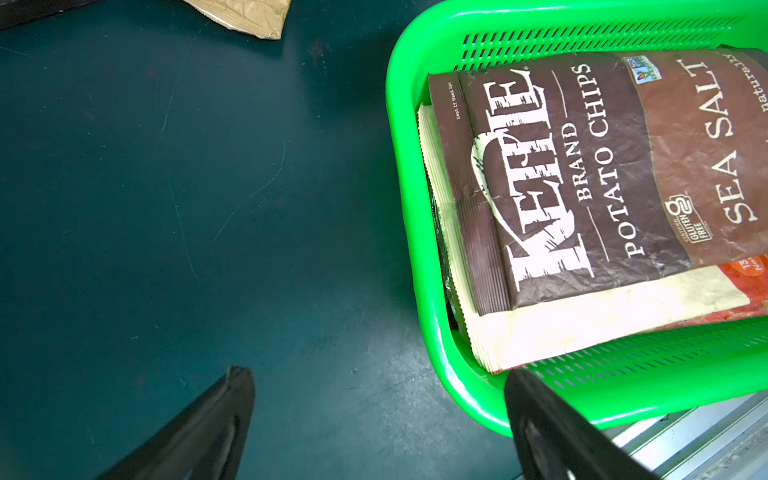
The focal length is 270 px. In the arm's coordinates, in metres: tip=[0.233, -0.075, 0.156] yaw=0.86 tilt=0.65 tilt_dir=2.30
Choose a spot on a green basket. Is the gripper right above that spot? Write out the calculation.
Green basket: pixel (633, 379)
Spot straight below the gripper: (364, 323)
Gap right in the image: about 0.164 m
Gap up in the image: about -0.023 m
Image right, in the arm's axes = (cos(yaw), sin(yaw)) = (cos(0.86), sin(0.86)) = (0.652, 0.758)
Image up, in the arm's axes = (-sin(yaw), cos(yaw)) = (-0.758, 0.652)
Move = gap right * image right + gap up * image up = 0.164 * (0.652, 0.758) + (-0.023) * (-0.758, 0.652) = (0.124, 0.109) m
Target = tip + move = (0.233, -0.075) + (0.124, 0.109) = (0.357, 0.034) m
Distance to move = sqrt(0.124^2 + 0.109^2) = 0.165 m
Lined up (within 0.02 m)? 0.165 >= 0.02, so no
